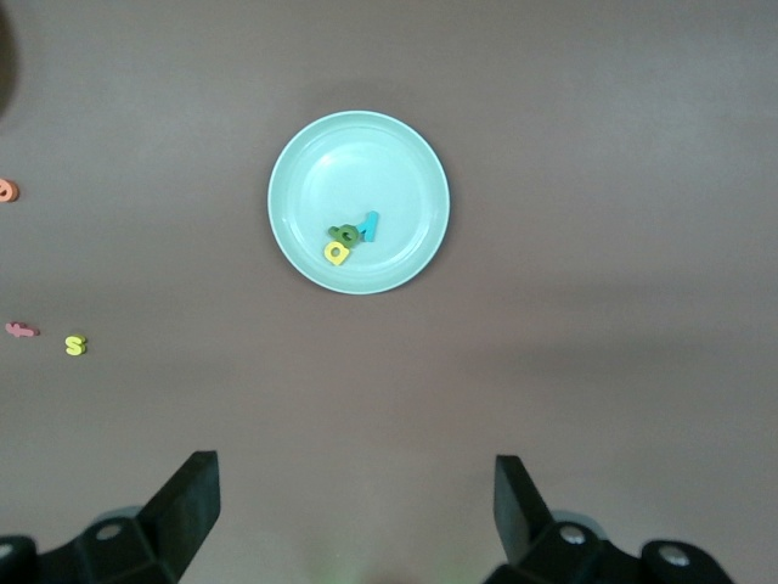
The gripper's remaining advance to be level with the blue plate near (353,164) is 37.9 centimetres.
From the hand's current position, the blue plate near (353,164) is to the left.
In the wrist camera frame, the gripper points at the blue plate near (353,164) by going up.
